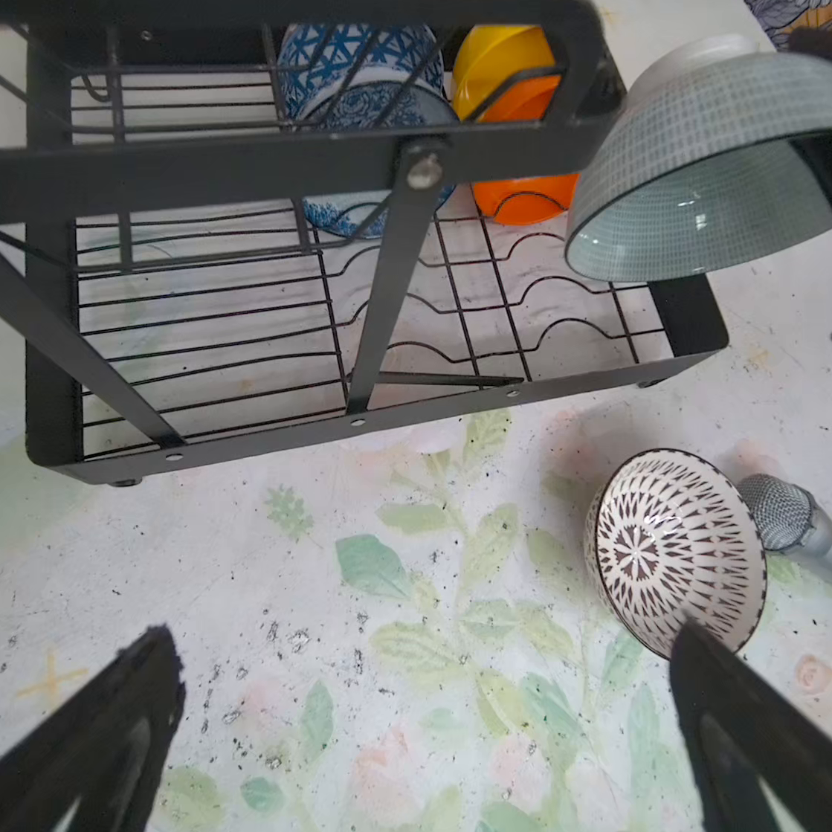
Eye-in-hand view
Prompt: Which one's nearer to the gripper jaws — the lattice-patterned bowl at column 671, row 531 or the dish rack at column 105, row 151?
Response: dish rack

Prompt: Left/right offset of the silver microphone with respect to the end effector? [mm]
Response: right by 250

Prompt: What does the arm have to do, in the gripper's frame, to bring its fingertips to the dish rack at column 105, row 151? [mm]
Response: left by 58, up by 80, forward by 39

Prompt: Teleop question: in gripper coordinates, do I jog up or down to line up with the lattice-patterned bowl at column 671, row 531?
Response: down

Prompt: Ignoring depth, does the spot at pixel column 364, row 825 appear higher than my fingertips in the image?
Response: no

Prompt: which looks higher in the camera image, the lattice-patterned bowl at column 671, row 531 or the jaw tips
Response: the lattice-patterned bowl at column 671, row 531

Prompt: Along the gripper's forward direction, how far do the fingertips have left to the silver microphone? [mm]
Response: 188

